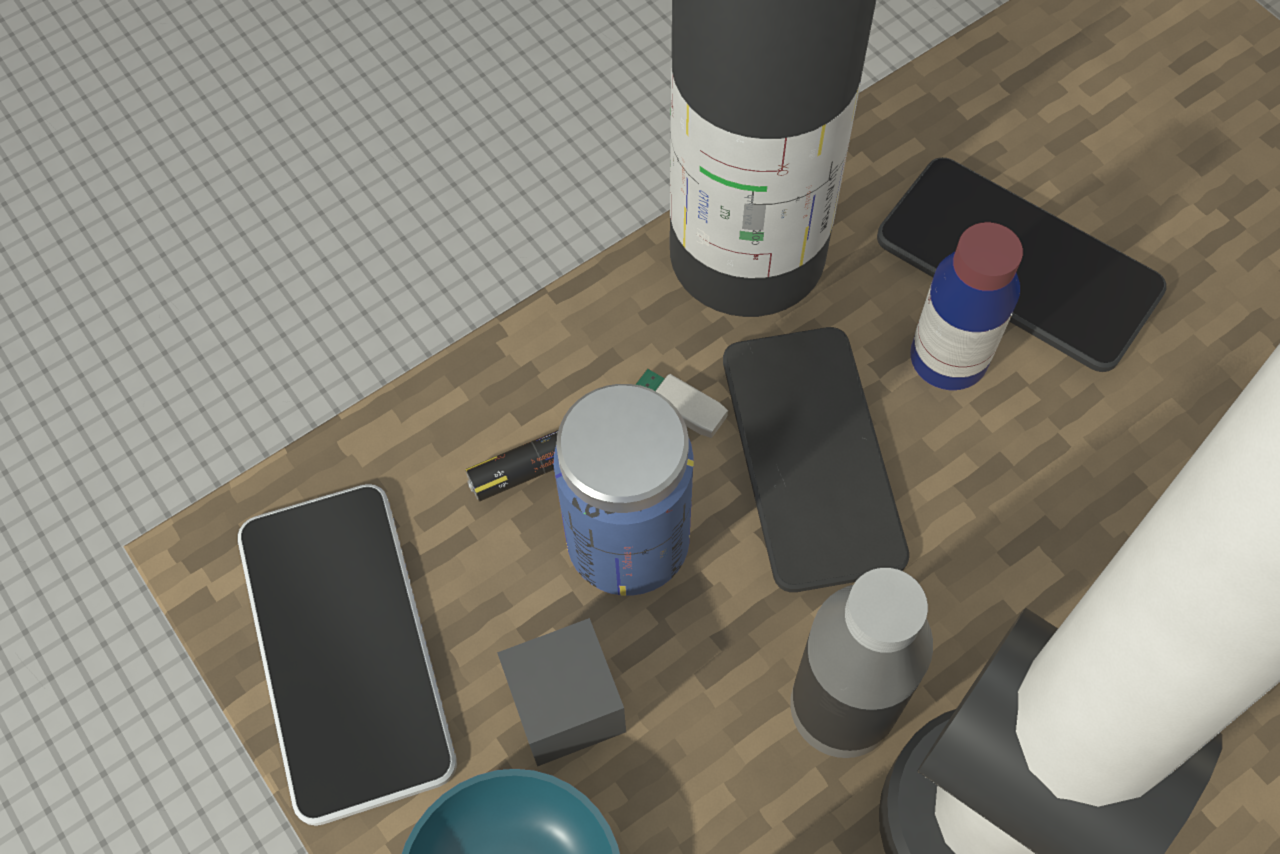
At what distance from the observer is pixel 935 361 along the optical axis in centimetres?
71.7

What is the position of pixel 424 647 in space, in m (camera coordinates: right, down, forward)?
(-0.104, 0.107, 0.670)

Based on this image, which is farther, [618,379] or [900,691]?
[618,379]

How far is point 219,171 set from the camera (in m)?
1.946

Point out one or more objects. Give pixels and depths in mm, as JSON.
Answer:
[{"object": "phone", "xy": [1055, 269], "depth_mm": 759}, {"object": "bottle", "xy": [968, 308], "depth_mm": 668}]

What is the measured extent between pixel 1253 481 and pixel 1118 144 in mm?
529

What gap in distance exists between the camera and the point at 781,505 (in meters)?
0.700

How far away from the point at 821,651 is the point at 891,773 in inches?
3.72

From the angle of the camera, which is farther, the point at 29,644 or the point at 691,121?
the point at 29,644

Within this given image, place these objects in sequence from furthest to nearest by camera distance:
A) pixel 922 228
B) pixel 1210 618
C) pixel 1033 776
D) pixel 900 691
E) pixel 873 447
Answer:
pixel 922 228, pixel 873 447, pixel 900 691, pixel 1033 776, pixel 1210 618

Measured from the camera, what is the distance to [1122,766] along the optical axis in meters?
0.440

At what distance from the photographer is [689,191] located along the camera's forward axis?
26.89 inches

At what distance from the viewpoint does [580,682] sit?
62.3cm

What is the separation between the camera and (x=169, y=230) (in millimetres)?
1903

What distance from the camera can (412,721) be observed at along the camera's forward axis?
2.144 feet

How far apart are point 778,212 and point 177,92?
62.03 inches

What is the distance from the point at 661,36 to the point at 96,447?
98.2cm

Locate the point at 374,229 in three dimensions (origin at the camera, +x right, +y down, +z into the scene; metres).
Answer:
(-0.364, -0.271, 1.899)
